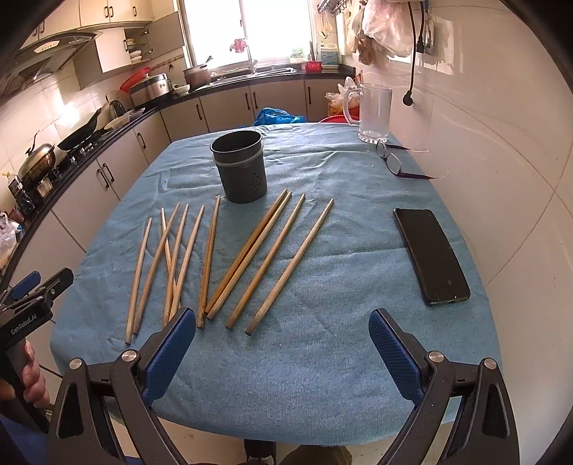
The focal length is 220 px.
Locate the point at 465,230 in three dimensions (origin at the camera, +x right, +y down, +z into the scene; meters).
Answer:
(0.443, -0.041, 0.398)

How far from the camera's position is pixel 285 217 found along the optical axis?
1.080ft

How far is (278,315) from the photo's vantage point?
23.0 centimetres

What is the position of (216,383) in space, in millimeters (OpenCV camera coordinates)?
(-67, 136, 183)

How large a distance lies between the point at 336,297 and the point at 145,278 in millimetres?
267

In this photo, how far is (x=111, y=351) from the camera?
0.655ft

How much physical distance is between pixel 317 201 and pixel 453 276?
0.23 m

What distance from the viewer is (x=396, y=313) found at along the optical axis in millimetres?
213

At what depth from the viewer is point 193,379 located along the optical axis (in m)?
0.18

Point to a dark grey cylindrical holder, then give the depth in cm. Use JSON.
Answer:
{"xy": [240, 166], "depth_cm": 30.3}

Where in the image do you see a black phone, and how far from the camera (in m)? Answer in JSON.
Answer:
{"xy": [432, 256], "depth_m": 0.245}

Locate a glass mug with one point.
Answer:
[372, 113]

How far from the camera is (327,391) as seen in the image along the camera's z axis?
17.1 centimetres

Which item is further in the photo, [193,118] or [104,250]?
[193,118]

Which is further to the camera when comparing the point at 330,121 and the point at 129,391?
the point at 330,121

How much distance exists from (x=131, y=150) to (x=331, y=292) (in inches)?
57.28

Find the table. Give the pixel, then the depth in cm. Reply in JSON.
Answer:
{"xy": [322, 358], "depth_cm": 19.5}

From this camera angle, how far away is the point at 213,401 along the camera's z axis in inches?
6.66

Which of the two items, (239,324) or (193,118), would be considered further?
(193,118)

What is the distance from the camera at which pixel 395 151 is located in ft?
1.46

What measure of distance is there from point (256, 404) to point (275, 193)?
31.4cm
